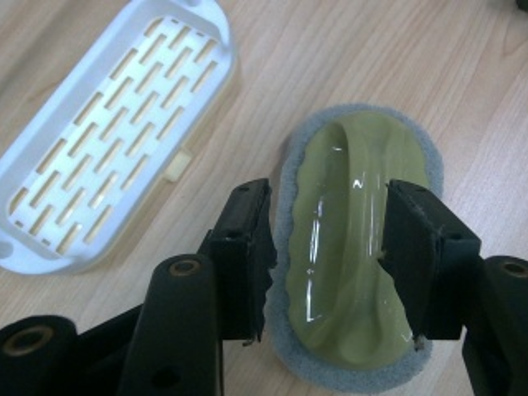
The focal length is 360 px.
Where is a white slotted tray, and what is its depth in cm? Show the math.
Position in the image: (70, 179)
Endpoints: (56, 92), (157, 175)
Span in the image = sqrt((157 - 56)^2 + (175 - 92)^2) = 131 px
Real span ≈ 6.9 cm
Distance from the camera = focal length * real span / span in the image = 360 * 6.9 / 131 = 19.0 cm
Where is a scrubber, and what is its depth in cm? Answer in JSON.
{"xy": [340, 332], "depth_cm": 14.1}
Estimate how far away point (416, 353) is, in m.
0.154
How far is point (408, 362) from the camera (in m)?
0.153
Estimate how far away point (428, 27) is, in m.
0.208
